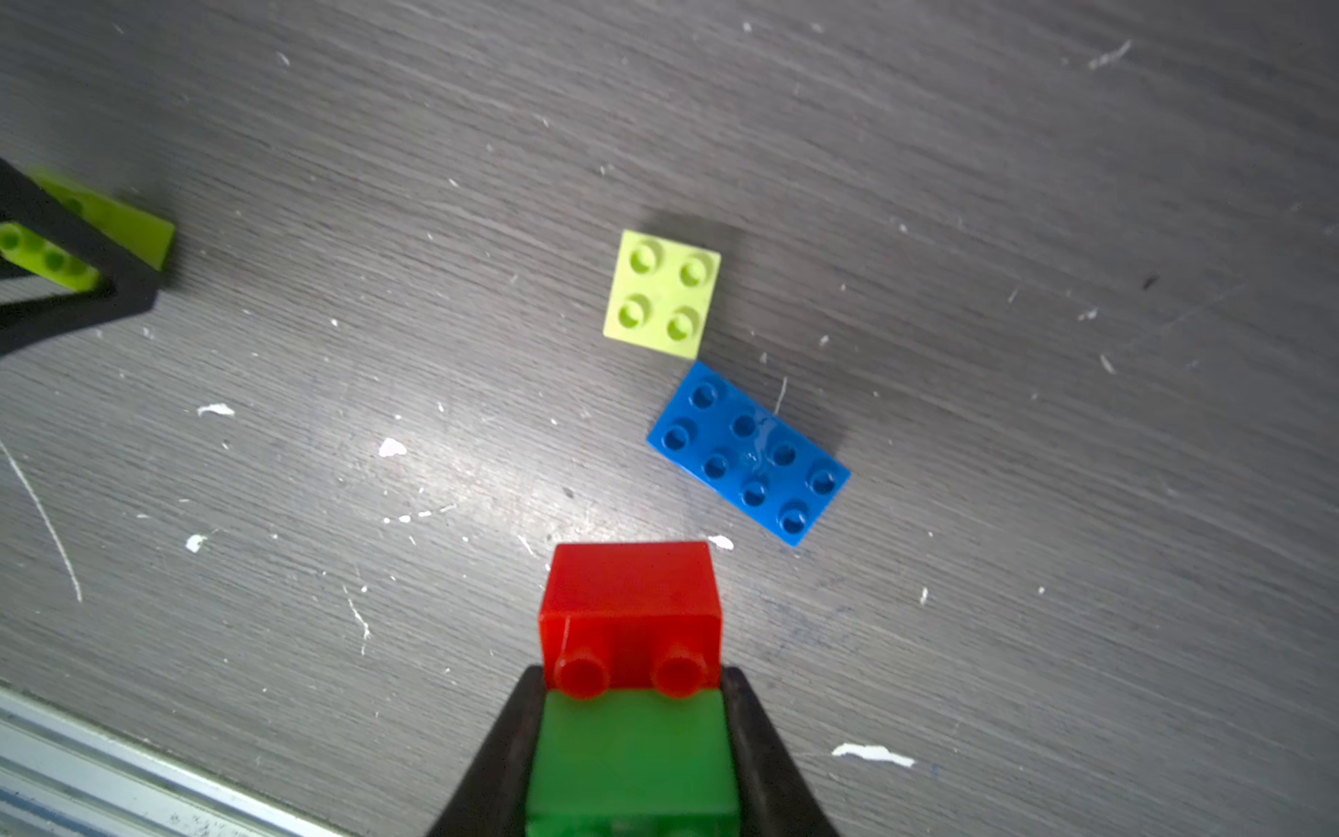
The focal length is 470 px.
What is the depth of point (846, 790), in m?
0.205
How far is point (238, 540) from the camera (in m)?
0.208
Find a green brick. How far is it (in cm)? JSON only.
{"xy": [630, 753], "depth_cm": 7.2}
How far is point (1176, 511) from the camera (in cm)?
16.9
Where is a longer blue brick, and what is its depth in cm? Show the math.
Position in the image: (750, 453)
Opposite edges: (671, 400), (823, 511)
Apparent span = √((823 - 671)² + (511 - 400)²) = 188 px
Real span ≈ 6.3 cm
Distance = focal length · real span / apparent span = 470 · 6.3 / 188 = 15.8 cm
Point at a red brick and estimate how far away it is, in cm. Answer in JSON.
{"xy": [630, 602], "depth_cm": 7.8}
